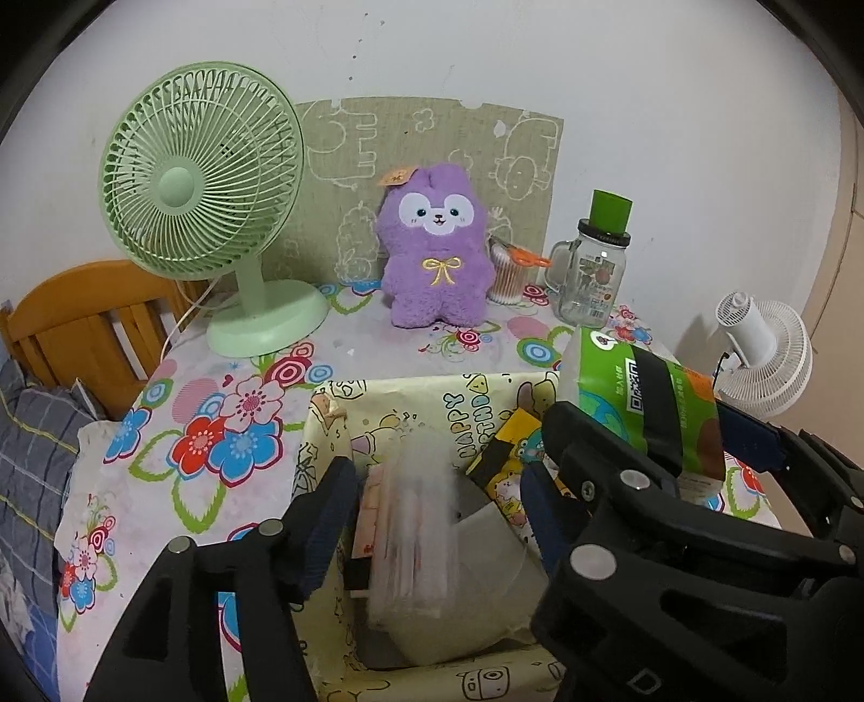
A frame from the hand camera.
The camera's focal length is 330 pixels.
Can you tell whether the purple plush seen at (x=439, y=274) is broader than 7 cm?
yes
